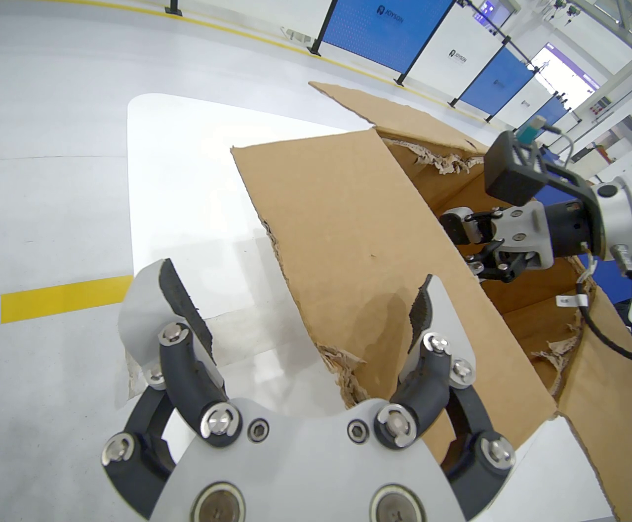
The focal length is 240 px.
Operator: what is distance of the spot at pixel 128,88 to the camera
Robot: 1233 mm
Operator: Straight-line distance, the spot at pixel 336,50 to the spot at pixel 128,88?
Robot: 2453 mm
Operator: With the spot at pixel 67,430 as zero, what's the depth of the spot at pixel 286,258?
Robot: -455 mm
